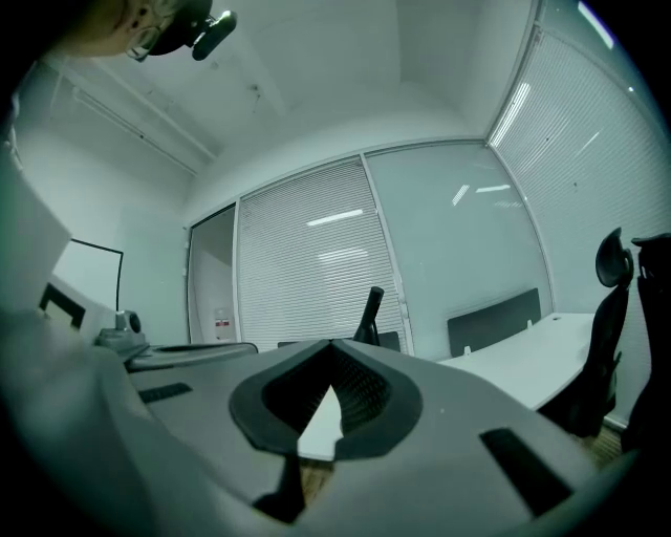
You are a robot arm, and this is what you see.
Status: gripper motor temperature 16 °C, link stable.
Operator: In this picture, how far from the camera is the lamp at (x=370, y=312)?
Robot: That's 0.513 m.
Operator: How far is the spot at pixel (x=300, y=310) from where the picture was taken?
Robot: Around 1.056 m.
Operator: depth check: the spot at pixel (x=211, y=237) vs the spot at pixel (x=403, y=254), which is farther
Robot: The spot at pixel (x=211, y=237) is more distant.
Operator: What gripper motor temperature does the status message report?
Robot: 16 °C.
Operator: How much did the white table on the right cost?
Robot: I can't tell its price from a photo.
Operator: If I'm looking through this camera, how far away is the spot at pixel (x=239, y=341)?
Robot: About 1.107 m.
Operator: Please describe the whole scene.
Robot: This is a fisheye view of an office room with white walls, glass partitions and blinds. A pale grey device with a dark angular opening fills the foreground, with a white table and black chairs to the right. Part of a person's face with glasses shows at the top left.
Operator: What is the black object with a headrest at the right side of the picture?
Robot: An office chair.
